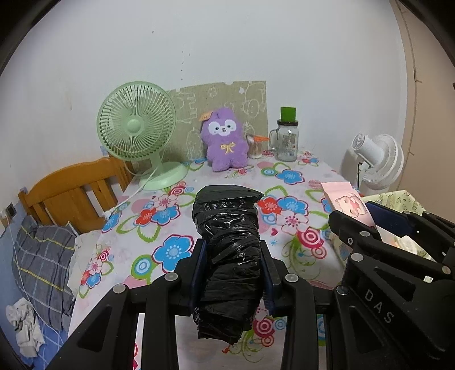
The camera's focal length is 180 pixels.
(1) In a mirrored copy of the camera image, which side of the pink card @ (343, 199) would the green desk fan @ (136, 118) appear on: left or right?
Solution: right
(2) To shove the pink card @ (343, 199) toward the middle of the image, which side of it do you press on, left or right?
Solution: right
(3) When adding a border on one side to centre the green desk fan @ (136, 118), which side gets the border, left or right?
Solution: left
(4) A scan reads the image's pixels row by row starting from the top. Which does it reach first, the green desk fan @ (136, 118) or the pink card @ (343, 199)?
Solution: the green desk fan
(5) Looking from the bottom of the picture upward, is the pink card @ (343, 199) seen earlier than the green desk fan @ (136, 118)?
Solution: yes
